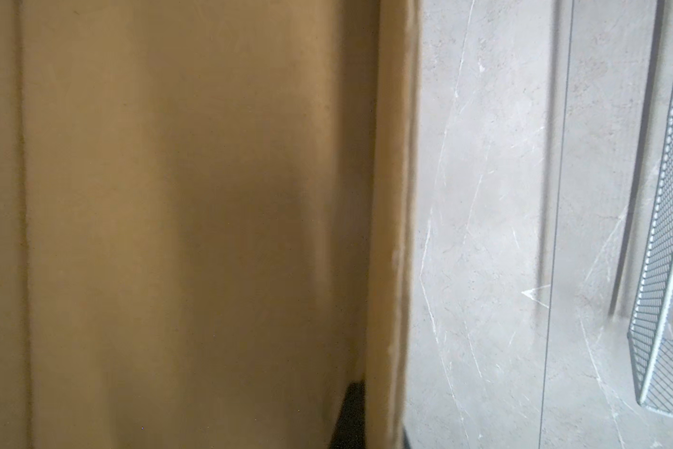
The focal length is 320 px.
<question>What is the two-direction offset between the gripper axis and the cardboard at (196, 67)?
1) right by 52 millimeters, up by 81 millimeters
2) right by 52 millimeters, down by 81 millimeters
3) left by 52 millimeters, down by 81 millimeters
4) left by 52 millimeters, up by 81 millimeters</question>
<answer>4</answer>
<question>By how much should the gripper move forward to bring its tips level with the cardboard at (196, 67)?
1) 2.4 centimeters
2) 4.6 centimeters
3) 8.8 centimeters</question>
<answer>2</answer>
